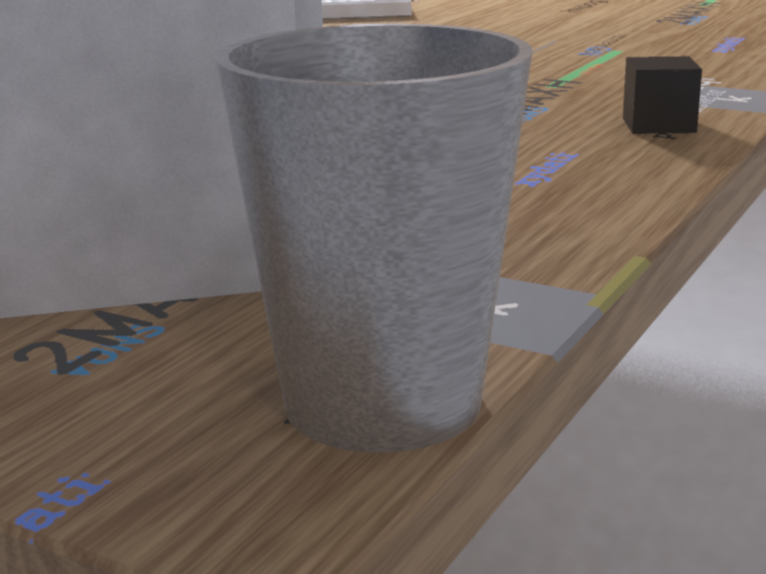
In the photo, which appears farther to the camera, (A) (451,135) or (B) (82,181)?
(B) (82,181)

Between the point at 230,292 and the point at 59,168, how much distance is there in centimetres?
6.9

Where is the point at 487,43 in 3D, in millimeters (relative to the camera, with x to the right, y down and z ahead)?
(27, -63, 301)

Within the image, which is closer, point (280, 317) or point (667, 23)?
point (280, 317)

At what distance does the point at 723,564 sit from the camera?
166.0 cm

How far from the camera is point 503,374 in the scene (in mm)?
333

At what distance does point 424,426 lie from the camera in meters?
0.293

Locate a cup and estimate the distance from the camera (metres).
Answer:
(378, 217), 0.262 metres

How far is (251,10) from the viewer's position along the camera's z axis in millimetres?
361

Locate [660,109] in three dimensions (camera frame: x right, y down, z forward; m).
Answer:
(0.135, -0.087, 0.569)

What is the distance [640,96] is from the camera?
0.567 metres

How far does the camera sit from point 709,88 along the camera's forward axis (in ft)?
2.170

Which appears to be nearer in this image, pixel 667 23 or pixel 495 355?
pixel 495 355

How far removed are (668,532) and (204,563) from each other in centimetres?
158.6

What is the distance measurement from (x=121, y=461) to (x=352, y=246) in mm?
84

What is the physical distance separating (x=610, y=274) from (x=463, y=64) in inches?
4.85

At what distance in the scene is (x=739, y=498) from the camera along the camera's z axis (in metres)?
1.816

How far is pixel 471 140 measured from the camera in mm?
261
